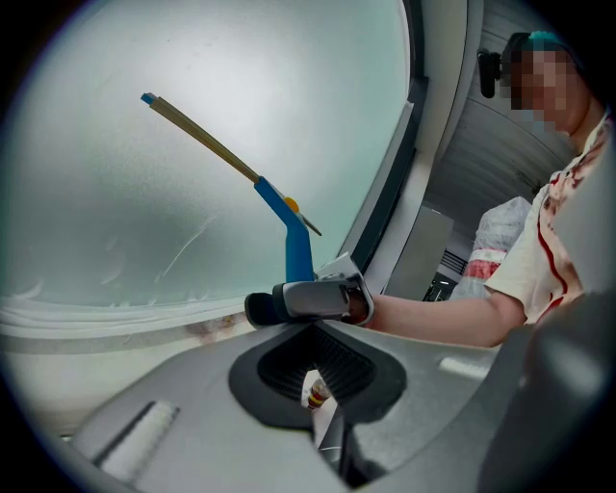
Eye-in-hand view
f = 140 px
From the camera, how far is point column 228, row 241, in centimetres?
17.1 cm.

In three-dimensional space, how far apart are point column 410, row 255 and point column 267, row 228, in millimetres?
1562 mm.

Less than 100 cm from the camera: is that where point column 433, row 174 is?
No.

